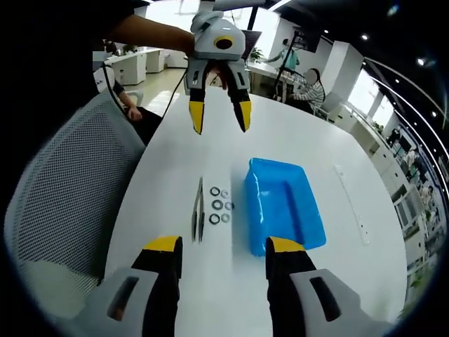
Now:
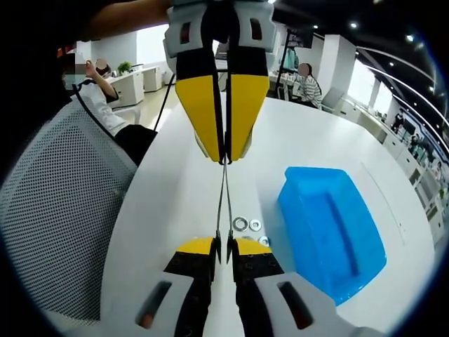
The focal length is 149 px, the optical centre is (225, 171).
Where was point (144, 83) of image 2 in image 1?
[147, 64]
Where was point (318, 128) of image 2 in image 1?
[299, 130]
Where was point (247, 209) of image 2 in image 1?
[221, 182]
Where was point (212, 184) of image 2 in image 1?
[200, 164]
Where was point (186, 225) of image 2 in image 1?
[179, 189]
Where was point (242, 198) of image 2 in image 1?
[219, 175]
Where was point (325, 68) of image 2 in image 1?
[329, 73]
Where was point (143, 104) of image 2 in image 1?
[144, 84]
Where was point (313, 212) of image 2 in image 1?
[271, 193]
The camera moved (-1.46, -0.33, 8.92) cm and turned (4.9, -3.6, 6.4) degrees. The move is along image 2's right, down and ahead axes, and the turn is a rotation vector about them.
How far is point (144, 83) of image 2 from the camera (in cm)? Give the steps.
Match in image 1: (147, 64)
Lens distortion: too large to triangulate
Depth by eye ≈ 300.9 cm
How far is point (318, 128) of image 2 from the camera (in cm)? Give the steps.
Match in image 1: (299, 130)
Lens distortion: too large to triangulate
Depth by eye ≈ 43.0 cm
